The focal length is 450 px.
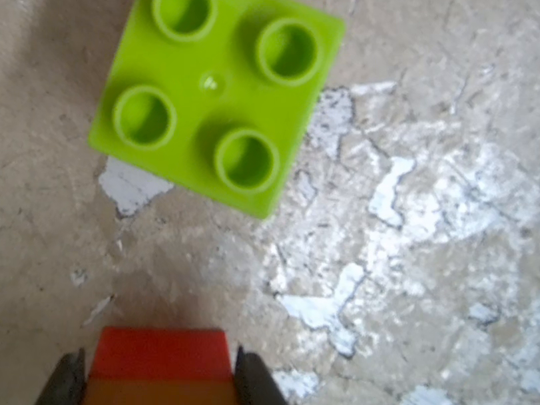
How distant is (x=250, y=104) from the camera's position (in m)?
0.07

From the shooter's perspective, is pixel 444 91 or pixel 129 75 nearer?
pixel 129 75

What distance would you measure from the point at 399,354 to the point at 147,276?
65mm

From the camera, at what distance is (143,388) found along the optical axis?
0.289 ft

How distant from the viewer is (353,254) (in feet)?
0.39

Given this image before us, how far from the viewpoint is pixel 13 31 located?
0.289 feet

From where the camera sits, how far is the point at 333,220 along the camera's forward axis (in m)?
0.12

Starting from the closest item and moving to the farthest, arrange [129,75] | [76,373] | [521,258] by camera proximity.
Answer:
1. [129,75]
2. [76,373]
3. [521,258]

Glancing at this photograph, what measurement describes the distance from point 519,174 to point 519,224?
11 mm

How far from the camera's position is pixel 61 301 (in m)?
0.11

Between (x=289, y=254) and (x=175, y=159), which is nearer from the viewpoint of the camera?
(x=175, y=159)

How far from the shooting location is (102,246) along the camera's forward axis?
0.10 metres

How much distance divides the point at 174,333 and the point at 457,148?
78mm

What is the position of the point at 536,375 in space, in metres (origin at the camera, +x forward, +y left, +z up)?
(0.137, -0.062, -0.038)

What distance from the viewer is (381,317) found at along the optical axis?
0.408 ft

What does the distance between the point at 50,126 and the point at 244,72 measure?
57 mm

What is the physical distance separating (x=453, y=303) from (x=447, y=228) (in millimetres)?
18

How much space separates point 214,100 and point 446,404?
104mm

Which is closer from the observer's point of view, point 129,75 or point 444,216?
point 129,75

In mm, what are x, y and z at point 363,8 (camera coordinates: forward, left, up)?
(104, -21, 41)

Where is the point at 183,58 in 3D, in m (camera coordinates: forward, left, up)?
(0.061, 0.012, 0.019)

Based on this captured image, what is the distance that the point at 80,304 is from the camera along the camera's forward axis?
0.11m

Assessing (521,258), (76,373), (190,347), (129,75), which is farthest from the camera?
(521,258)
